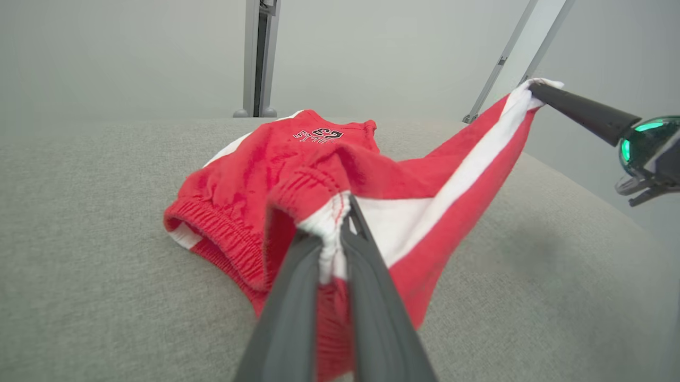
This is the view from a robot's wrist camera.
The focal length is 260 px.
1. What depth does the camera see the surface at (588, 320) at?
Close to 215 millimeters.
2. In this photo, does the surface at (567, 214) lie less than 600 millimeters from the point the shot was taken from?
yes
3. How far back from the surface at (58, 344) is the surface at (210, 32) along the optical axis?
It's 429 millimeters farther away.
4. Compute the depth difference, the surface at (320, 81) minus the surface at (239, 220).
589 millimeters farther.
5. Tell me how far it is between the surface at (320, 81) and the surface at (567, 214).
Somewhere around 652 millimeters.
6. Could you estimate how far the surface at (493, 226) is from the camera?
The surface at (493, 226) sits about 277 millimeters away.
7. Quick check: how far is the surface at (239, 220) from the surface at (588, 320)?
It's about 304 millimeters.
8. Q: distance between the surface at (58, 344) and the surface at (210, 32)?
About 606 millimeters apart.
